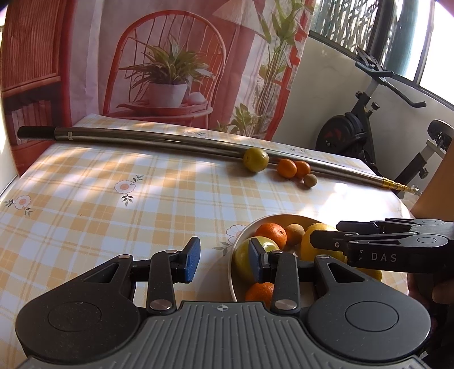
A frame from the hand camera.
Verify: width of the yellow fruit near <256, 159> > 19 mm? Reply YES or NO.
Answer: YES.
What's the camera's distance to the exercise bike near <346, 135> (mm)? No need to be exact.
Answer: About 1183 mm.
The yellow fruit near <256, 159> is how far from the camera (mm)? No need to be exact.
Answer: About 375 mm.
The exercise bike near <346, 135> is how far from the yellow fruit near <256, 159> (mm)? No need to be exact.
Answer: About 1141 mm.
